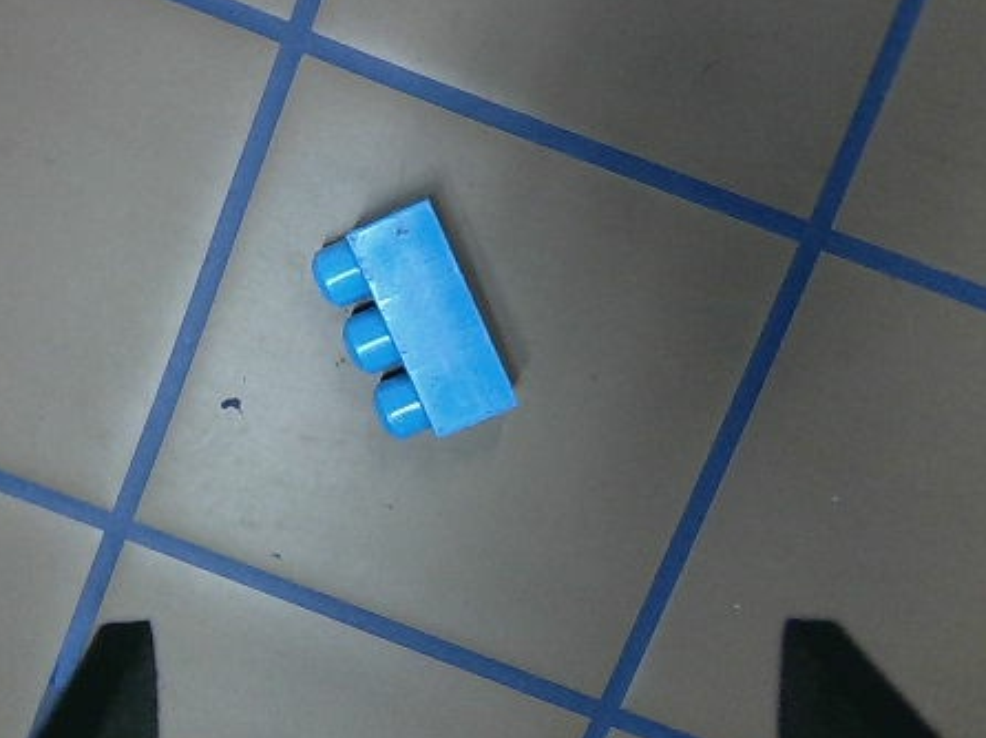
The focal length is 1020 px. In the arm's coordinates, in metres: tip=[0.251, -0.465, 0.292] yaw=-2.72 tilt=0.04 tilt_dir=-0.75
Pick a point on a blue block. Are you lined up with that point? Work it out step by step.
Blue block: pixel (421, 332)
Where the gripper would land: (440, 359)
Offset right in the picture ≈ -0.008 m
Offset up in the picture ≈ 0.011 m
Picture right, in the arm's axes = (cos(yaw), sin(yaw)) = (cos(-2.72), sin(-2.72)) = (-0.912, -0.409)
Picture up, in the arm's axes = (-sin(yaw), cos(yaw)) = (0.409, -0.912)
Move = offset right · picture right + offset up · picture up = -0.008 · (-0.912, -0.409) + 0.011 · (0.409, -0.912) = (0.012, -0.007) m
New position = tip + move = (0.251, -0.465) + (0.012, -0.007) = (0.263, -0.472) m
Distance to move = √(0.012² + (-0.007)²) = 0.014 m
Lined up (within 0.02 m)? 0.014 < 0.02, so yes
